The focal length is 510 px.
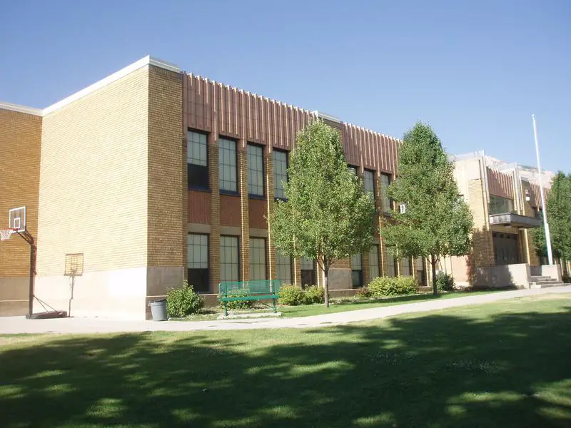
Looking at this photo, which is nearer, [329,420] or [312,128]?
[329,420]

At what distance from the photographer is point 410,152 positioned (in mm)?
29234

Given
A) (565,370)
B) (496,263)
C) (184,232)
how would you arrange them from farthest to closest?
1. (496,263)
2. (184,232)
3. (565,370)

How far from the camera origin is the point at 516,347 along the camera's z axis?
30.6 ft

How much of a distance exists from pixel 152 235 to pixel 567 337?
1508 cm

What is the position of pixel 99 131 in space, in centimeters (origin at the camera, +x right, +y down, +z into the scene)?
(-857, -380, 2359)

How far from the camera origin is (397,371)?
7930 mm

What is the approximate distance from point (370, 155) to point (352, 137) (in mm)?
1940

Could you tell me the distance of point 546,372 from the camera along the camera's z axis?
750cm

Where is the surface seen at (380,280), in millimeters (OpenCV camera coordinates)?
(5562, 3925, 30109)

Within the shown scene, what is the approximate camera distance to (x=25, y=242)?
25.4 m

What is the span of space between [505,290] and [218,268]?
697 inches

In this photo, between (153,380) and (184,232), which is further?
(184,232)

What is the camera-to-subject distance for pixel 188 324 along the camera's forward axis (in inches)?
634

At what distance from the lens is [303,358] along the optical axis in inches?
359

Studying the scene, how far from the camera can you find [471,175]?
37.8 meters

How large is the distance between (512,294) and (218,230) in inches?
552

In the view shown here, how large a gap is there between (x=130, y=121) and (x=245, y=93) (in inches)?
250

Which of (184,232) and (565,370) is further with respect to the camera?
(184,232)

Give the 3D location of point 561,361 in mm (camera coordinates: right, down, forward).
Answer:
(4382, 2341, 8133)

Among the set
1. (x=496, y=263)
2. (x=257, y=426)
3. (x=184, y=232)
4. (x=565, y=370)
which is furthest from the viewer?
(x=496, y=263)

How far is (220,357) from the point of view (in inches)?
376

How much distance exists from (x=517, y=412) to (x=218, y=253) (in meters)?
18.5
